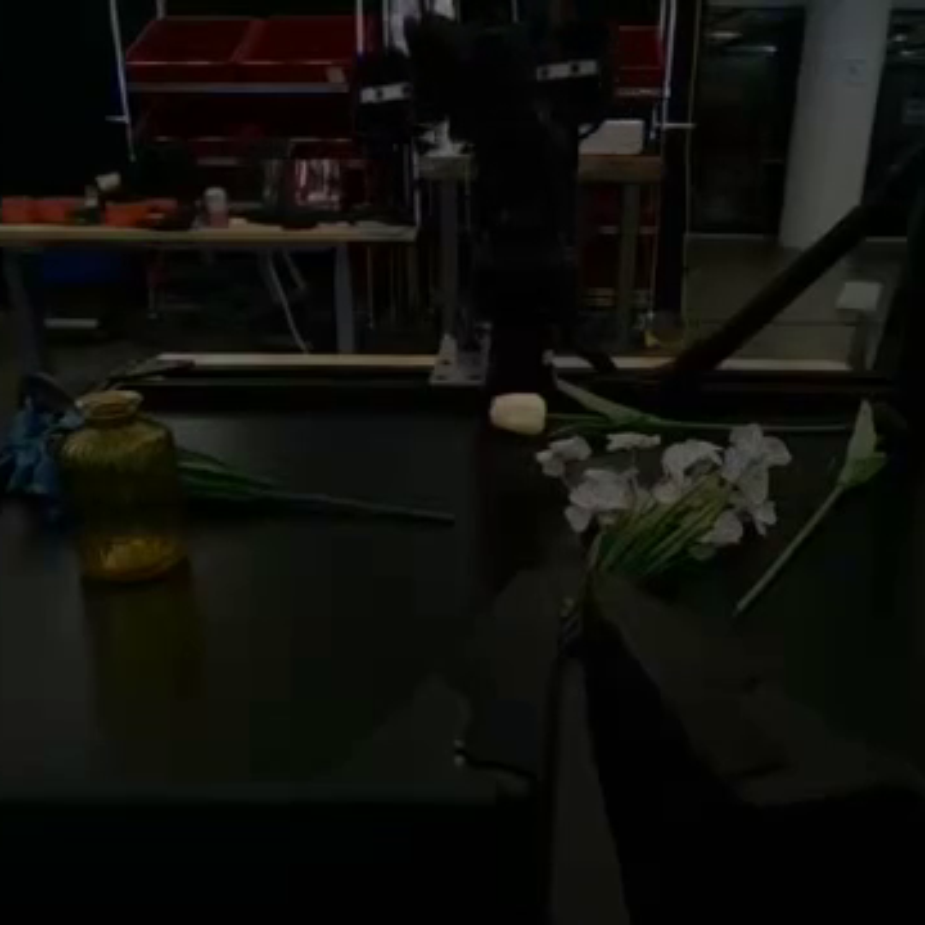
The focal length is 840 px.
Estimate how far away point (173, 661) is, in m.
0.39
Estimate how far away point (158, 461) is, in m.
0.45
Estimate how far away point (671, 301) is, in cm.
377.1
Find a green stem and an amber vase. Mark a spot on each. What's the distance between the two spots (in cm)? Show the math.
Green stem: at (841, 486), depth ≈ 56.6 cm
Amber vase: at (122, 484), depth ≈ 44.3 cm
Offset in the image plane ≈ 43.5 cm
Depth offset = 56.6 − 44.3 = 12.3 cm
Distance = √(offset in the image plane² + depth offset²) = √(43.5² + 12.3²) = 45.2 cm
